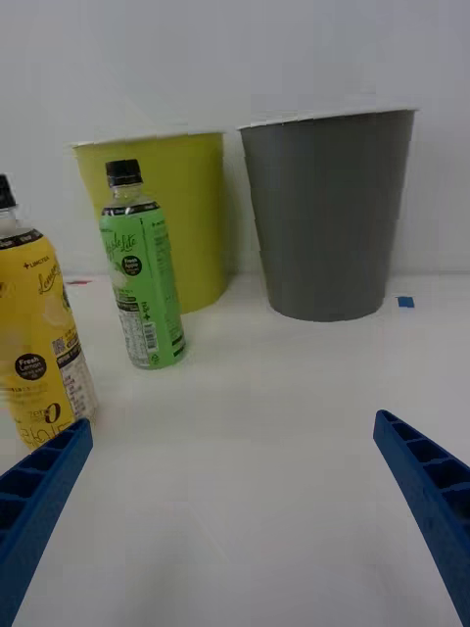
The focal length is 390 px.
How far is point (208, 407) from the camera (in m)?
0.340
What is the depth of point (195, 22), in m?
0.524
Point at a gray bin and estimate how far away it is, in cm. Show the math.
Location: (327, 212)
Opposite edges: (327, 117), (348, 319)
Size in the image = sqrt((348 - 327)**2 + (319 - 117)**2) = 203 px
Physical size ~ 22.6 cm
Depth = focal length * physical size / size in the image = 390 * 22.6 / 203 = 43.4 cm
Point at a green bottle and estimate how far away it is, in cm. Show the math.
Location: (134, 236)
Opposite edges: (118, 161), (163, 366)
Size in the image = sqrt((163 - 118)**2 + (366 - 161)**2) = 210 px
Physical size ~ 20.3 cm
Depth = focal length * physical size / size in the image = 390 * 20.3 / 210 = 37.7 cm
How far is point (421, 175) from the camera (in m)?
0.532
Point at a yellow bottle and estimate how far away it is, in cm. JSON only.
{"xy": [44, 377], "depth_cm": 27.7}
